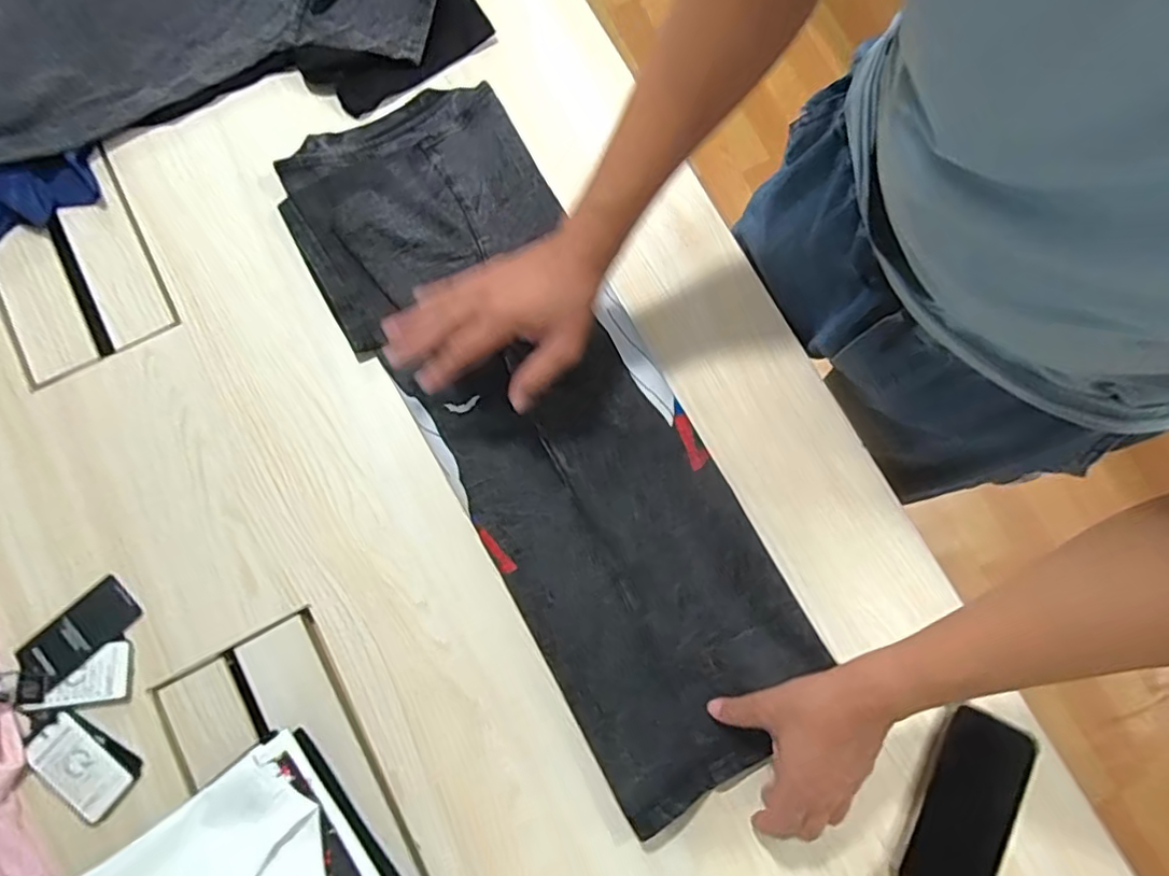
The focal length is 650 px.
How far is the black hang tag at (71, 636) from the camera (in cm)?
57.8
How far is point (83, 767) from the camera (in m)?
0.56
